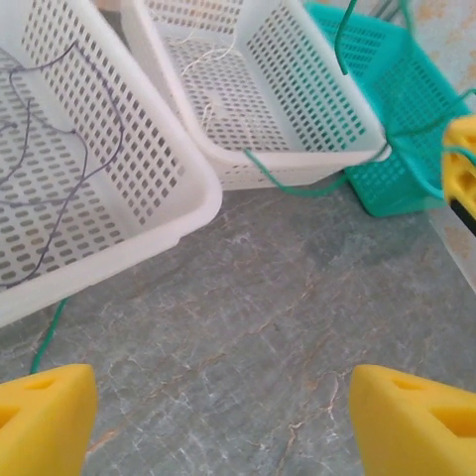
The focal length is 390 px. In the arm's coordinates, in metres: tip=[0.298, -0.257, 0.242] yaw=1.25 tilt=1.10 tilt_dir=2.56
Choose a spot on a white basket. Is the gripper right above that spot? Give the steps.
White basket: pixel (130, 212)
Going straight down, the gripper lands at: (76, 456)
Offset right in the picture ~ 0.009 m
Offset up in the picture ~ 0.199 m
Picture right, in the arm's axes = (cos(yaw), sin(yaw)) = (cos(1.25), sin(1.25)) = (0.315, 0.949)
Picture up, in the arm's axes = (-sin(yaw), cos(yaw)) = (-0.949, 0.315)
Move = offset right * picture right + offset up * picture up = 0.009 * (0.315, 0.949) + 0.199 * (-0.949, 0.315) = (-0.186, 0.071) m
Goal = tip + move = (0.298, -0.257) + (-0.186, 0.071) = (0.112, -0.186) m
Distance to move = sqrt((-0.186)**2 + 0.071**2) = 0.199 m
Lined up (within 0.02 m)? 0.199 >= 0.02, so no
